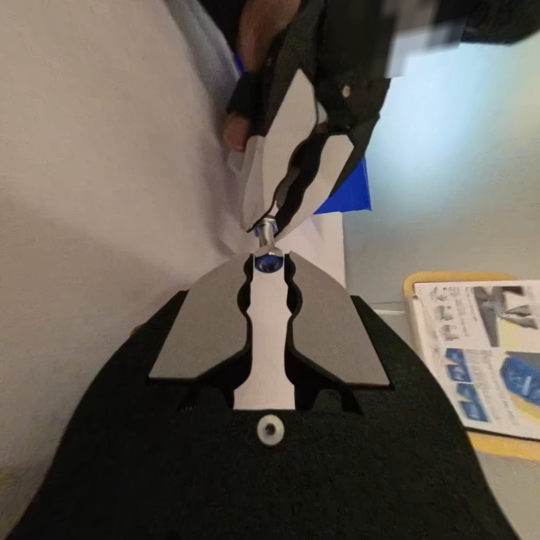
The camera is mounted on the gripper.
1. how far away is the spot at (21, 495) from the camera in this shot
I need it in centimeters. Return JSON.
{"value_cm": 7.4}
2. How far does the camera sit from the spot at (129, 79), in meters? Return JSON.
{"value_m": 0.126}
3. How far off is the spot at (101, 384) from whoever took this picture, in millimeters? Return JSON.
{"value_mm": 60}
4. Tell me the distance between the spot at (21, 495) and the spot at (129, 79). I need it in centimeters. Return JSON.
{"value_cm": 18.6}
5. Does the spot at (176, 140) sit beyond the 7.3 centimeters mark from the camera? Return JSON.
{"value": true}
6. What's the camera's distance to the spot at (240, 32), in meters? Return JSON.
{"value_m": 0.155}
